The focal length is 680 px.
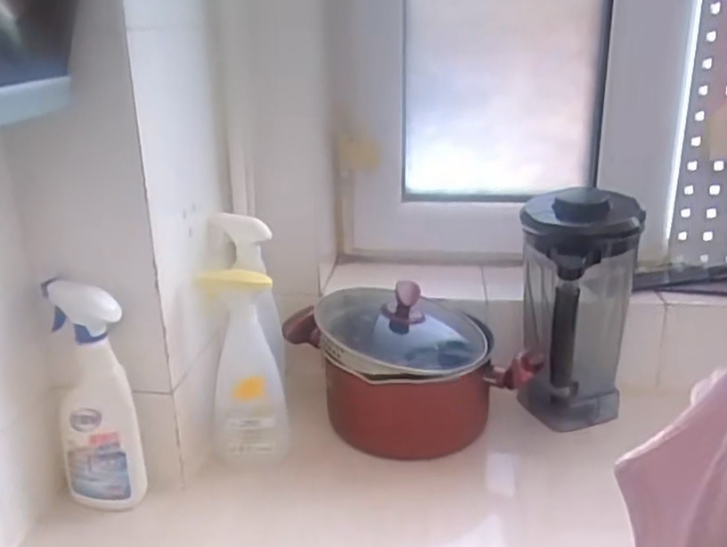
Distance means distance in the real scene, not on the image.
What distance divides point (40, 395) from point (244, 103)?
2.057 ft

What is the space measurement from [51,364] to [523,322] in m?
0.651

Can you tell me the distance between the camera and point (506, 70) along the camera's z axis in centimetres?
123.5

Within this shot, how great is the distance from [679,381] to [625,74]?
472 mm

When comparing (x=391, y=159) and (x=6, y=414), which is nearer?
(x=6, y=414)

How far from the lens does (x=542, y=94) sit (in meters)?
1.176

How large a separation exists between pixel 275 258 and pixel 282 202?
273mm

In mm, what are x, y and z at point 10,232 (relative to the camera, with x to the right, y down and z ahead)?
(-386, -45, 729)

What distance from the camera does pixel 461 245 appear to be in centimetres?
122.2

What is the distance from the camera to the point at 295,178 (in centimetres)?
134.7

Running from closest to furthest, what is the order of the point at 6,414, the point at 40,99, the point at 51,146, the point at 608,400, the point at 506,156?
1. the point at 40,99
2. the point at 51,146
3. the point at 6,414
4. the point at 608,400
5. the point at 506,156

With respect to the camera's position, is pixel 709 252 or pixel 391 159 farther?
pixel 391 159

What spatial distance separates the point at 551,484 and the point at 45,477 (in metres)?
0.641

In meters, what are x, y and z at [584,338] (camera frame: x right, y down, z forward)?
(0.299, 0.088, 0.946)

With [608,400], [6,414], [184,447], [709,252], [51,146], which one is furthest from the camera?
[709,252]

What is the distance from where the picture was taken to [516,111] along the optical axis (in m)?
1.188

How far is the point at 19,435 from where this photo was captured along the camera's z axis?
2.542 ft

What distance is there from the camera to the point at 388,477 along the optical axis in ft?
2.906

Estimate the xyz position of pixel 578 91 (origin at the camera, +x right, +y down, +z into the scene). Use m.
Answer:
(0.367, -0.311, 1.180)

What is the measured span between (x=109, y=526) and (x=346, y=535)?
0.286 m

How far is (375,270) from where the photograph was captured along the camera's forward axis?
4.253ft

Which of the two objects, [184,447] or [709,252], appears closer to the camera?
[184,447]

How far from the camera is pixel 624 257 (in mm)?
878
